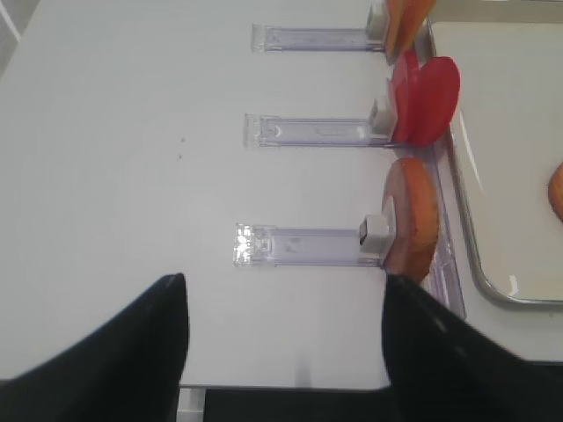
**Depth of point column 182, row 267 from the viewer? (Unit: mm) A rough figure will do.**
369 mm

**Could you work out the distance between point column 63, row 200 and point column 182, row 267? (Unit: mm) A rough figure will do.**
135 mm

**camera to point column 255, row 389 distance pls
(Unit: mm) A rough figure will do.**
323 mm

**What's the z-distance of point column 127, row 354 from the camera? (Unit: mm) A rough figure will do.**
79 mm

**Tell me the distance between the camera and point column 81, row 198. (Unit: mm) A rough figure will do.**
405 mm

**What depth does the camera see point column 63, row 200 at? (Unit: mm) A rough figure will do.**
403 mm

